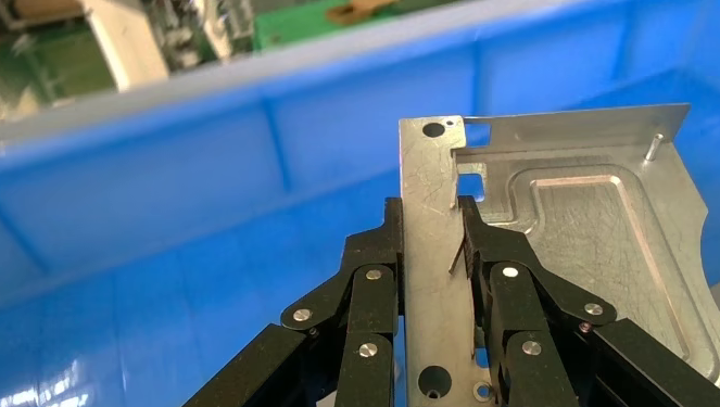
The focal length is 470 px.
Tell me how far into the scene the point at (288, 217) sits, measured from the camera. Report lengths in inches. 13.1 in.
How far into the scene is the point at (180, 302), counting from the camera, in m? 0.289 m.
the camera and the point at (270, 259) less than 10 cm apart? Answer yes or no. No.
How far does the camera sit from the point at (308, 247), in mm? 309 mm.
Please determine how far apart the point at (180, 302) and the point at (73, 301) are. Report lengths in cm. 7.0 cm.
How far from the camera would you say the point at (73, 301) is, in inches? 11.8 in.
